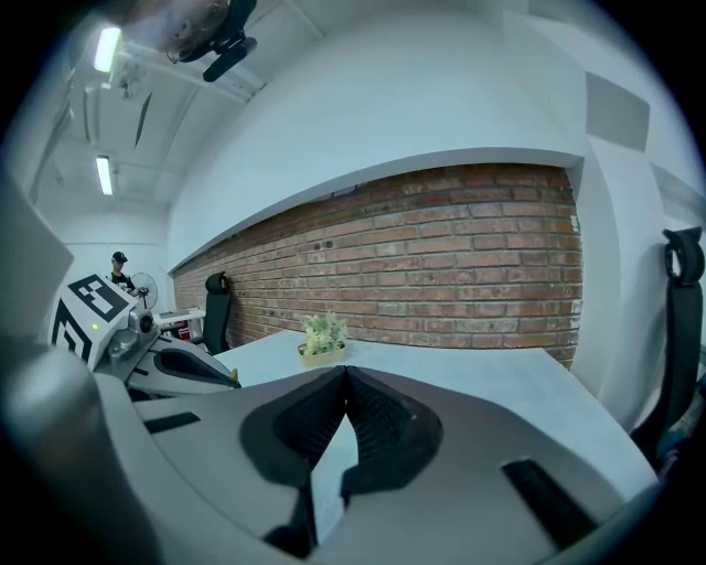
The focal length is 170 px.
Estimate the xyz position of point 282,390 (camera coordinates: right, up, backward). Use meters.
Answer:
(-0.036, -0.056, -0.075)

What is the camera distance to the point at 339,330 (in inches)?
22.97

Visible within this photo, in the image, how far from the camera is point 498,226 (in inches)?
17.94

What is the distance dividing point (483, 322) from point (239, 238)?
155.1 cm

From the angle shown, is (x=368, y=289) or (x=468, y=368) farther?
(x=368, y=289)

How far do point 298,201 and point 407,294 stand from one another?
65.6 centimetres

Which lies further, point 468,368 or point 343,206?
point 343,206

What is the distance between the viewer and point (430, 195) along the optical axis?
21.73 inches

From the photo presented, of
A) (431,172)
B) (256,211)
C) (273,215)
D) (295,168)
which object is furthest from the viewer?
(273,215)

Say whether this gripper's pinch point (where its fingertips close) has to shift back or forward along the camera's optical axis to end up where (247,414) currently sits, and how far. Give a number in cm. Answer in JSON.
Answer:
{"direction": "back", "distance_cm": 5.9}

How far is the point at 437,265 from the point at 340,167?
0.518 m

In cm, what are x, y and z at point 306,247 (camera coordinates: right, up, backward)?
(-23.0, 18.3, -82.4)

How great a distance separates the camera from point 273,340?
75.3 cm

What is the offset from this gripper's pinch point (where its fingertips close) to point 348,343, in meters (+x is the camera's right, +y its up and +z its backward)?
(-0.006, -0.205, -0.581)

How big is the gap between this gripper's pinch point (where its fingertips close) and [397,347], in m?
0.582

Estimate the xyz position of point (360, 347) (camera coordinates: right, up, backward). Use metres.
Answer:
(0.037, -0.259, -0.650)

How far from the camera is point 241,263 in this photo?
1.125 m

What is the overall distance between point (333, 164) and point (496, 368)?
899mm

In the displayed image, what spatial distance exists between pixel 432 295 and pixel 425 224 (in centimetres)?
26.5

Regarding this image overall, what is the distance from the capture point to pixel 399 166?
1.646 ft

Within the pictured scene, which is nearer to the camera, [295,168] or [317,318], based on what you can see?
[317,318]

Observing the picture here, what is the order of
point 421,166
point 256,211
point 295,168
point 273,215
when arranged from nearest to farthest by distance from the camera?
point 421,166 < point 295,168 < point 256,211 < point 273,215

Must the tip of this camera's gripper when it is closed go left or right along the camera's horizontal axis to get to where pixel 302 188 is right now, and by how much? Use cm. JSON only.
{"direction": "left", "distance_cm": 20.0}

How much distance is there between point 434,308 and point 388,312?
6.92 inches

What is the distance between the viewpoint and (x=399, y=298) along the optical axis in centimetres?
63.1

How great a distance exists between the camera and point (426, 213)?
56.6cm

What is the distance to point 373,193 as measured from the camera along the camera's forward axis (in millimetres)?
650
